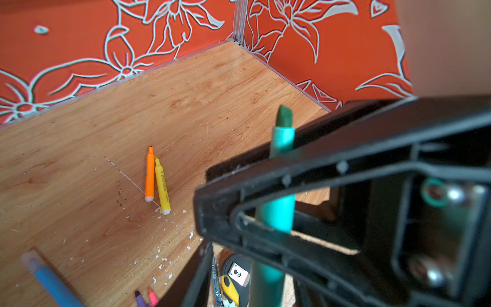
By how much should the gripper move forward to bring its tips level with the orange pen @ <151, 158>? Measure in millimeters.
270 mm.
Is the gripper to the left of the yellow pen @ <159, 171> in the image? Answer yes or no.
No.
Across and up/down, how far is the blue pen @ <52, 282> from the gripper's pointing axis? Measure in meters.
Left by 0.291 m and down by 0.193 m.
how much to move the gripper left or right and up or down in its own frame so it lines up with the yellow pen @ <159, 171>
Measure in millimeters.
Left by 188 mm and down by 118 mm.
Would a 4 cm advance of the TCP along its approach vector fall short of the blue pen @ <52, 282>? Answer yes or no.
Yes.
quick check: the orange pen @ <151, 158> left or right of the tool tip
Left.
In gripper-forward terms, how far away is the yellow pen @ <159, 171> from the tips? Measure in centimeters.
24.8 cm.
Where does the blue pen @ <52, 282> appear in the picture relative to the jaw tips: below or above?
Below.
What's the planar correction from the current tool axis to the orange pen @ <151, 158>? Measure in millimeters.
Left by 213 mm and down by 101 mm.
